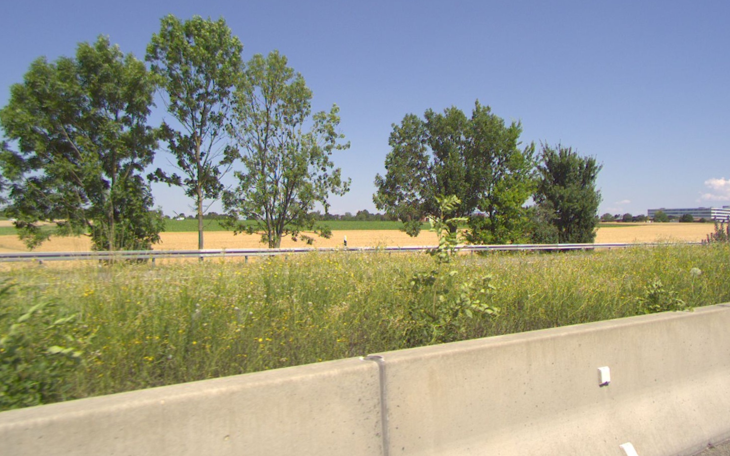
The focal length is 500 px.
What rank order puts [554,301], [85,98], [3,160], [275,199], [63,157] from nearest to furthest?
[554,301], [3,160], [63,157], [85,98], [275,199]

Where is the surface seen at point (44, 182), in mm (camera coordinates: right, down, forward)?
(-13859, -1893, 20682)

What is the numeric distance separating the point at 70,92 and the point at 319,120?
12245 millimetres

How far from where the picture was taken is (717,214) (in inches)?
385

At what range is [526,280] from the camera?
4.01m

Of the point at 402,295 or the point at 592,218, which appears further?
the point at 592,218

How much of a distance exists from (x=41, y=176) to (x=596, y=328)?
78.1 ft

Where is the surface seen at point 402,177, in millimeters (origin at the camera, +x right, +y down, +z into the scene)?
(2308, -3097, 31376)

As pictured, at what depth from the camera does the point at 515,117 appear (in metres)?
35.0

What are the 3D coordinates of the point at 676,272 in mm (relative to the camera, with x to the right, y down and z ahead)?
(3179, 437, 5282)

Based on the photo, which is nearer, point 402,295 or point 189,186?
point 402,295

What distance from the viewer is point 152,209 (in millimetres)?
22966

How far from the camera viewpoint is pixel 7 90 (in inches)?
762

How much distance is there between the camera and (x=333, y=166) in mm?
28089

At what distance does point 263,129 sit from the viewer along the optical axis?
28499 millimetres

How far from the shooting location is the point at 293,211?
84.2 feet

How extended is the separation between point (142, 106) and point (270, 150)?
27.0 ft

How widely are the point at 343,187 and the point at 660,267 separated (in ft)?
75.1

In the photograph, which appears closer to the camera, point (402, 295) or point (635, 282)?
point (402, 295)

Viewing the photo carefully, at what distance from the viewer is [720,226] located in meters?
9.37

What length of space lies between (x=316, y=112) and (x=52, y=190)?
1365cm

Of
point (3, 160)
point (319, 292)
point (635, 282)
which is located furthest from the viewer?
point (3, 160)

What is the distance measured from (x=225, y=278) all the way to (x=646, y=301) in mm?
3289
